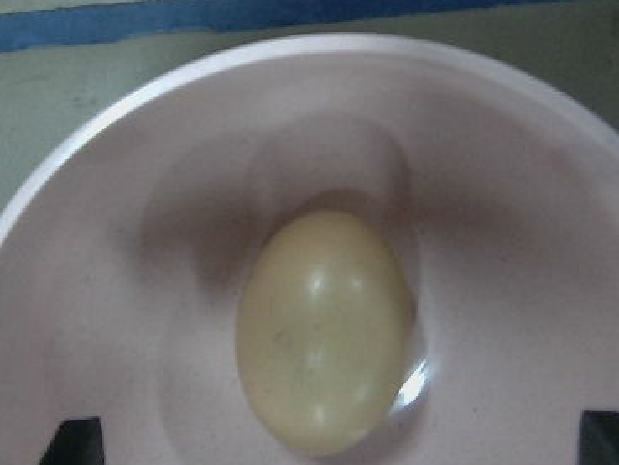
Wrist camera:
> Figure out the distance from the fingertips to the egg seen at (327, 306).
2.9 centimetres
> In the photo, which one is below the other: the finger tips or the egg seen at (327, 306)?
the finger tips
